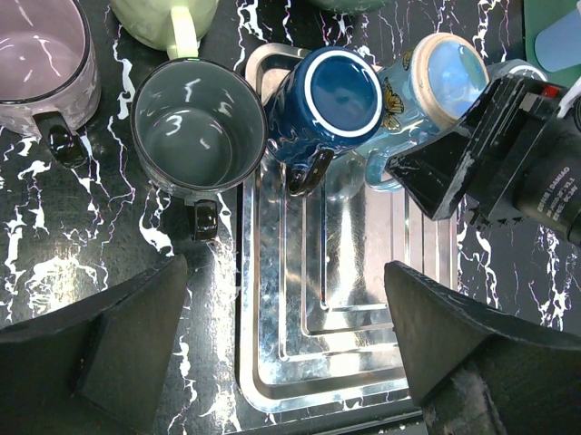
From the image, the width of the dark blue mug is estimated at 76 mm.
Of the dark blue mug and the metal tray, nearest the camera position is the dark blue mug.
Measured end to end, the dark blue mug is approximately 114 mm.
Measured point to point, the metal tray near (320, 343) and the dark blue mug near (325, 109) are 224 mm apart.
